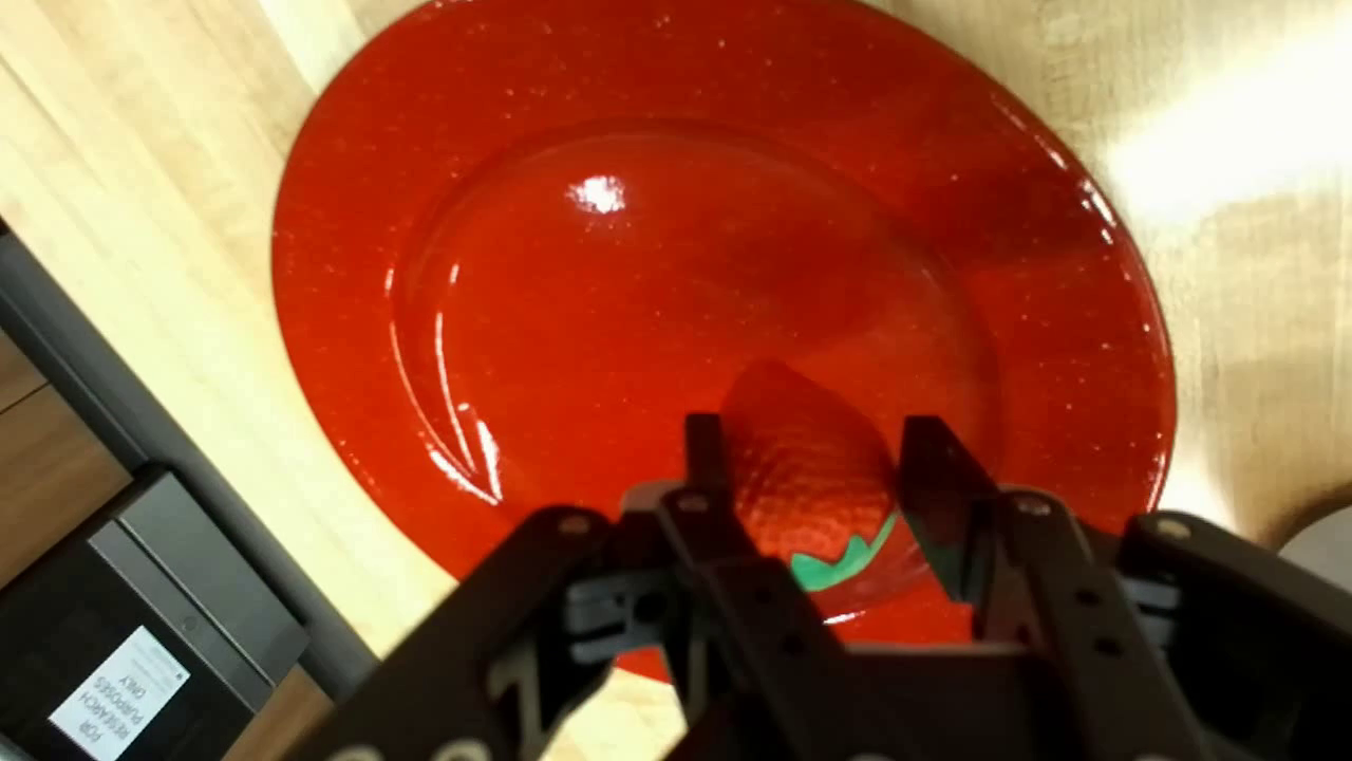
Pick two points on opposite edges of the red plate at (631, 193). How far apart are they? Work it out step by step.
Actual size ≈ 23.9 cm
Opposite edges: (276, 301), (1130, 240)
Apparent size = √((1130 - 276)² + (301 - 240)²) = 856 px
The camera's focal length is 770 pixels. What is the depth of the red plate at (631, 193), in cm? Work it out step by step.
Depth = focal length × actual size / apparent size = 770 × 23.9 / 856 = 21.5 cm
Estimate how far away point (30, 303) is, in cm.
203.6
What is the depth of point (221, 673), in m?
2.332
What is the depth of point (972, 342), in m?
0.202
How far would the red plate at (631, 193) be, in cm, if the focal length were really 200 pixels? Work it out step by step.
Depth = focal length × actual size / apparent size = 200 × 23.9 / 856 = 5.6 cm
